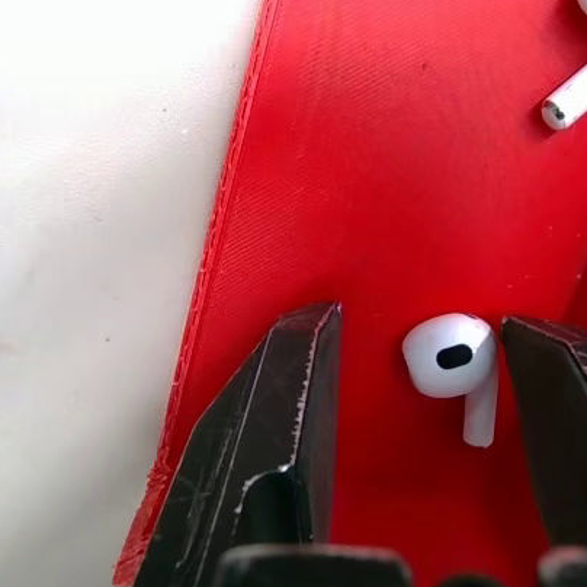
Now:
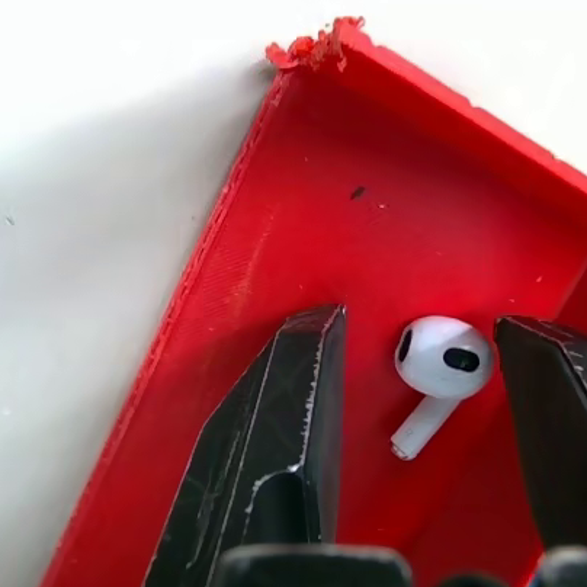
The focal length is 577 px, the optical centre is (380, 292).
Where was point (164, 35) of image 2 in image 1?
out of view
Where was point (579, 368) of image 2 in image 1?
on the gripper
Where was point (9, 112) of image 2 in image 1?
out of view
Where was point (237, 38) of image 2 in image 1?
out of view
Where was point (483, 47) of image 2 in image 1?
out of view
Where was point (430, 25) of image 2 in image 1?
out of view
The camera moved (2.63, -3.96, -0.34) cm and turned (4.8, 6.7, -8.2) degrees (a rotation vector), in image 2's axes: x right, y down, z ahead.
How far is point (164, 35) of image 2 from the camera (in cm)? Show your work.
Match in image 1: out of view, so can't triangulate
Depth ≈ 9.2 cm
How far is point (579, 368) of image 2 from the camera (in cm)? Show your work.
Match in image 1: it moves with the camera, so can't triangulate
Depth ≈ 7.4 cm
